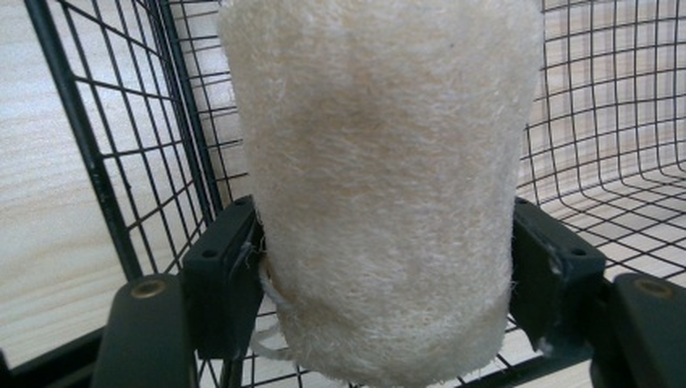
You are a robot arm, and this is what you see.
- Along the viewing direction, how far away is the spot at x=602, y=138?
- 18.4cm
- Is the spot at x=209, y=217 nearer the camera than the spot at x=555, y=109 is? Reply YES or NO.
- YES
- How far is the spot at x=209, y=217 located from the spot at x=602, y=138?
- 19.9cm
